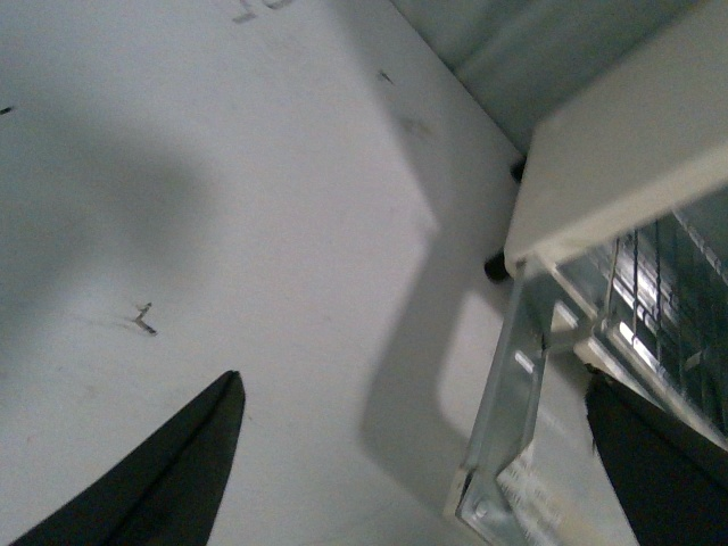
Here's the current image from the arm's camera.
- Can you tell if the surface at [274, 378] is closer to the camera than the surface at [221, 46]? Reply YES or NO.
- YES
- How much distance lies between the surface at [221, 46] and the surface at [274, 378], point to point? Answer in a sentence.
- A straight line from the surface at [221, 46] to the surface at [274, 378] would be 7 in long.
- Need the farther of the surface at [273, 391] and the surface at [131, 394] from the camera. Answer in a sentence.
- Comparing how far the surface at [273, 391] and the surface at [131, 394] are from the camera, the farther is the surface at [273, 391].
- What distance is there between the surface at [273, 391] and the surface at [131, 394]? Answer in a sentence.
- The segment joining the surface at [273, 391] and the surface at [131, 394] has a length of 2 in.
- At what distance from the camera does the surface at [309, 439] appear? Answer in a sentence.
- The camera depth at the surface at [309, 439] is 7 in.
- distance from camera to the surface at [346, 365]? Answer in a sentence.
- The photo places the surface at [346, 365] at a depth of 8 in.
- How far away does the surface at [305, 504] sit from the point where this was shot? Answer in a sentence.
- The camera sees the surface at [305, 504] at a depth of 7 in.
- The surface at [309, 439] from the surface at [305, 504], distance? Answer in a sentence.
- As the crow flies, the surface at [309, 439] to the surface at [305, 504] is 1 in.
